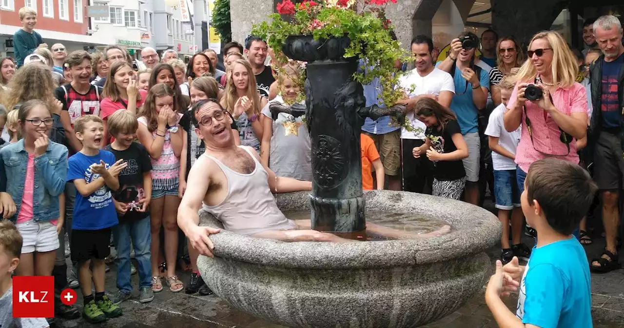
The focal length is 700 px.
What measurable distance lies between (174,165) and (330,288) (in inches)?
127

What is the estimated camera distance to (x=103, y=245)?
17.4 feet

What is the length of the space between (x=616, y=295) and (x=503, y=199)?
1.34 m

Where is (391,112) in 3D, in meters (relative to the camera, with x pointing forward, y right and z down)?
(3.71, 0.42, -0.27)

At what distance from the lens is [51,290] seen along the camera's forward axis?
4.25 metres

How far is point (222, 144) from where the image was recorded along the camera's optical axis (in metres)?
4.12

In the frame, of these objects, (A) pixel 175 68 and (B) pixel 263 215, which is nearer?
(B) pixel 263 215

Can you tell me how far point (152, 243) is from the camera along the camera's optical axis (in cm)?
603

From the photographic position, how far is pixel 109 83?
6449 mm

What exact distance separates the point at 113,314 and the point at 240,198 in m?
1.86

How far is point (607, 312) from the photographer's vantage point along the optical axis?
192 inches

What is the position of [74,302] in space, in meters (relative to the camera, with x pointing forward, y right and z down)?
(5.50, -1.86, 1.09)

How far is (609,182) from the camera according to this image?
600 cm

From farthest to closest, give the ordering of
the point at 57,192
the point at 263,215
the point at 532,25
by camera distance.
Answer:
the point at 532,25 > the point at 57,192 > the point at 263,215

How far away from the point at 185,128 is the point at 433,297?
3.61 metres

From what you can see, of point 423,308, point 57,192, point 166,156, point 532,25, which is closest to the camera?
point 423,308

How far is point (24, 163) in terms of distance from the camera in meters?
4.98

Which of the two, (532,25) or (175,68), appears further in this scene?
(532,25)

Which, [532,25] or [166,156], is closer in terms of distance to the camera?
[166,156]

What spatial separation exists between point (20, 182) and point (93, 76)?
10.8 ft

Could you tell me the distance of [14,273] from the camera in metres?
4.93

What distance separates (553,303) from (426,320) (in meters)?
0.94

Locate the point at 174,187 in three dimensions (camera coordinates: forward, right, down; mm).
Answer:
(6000, -1176, 198)
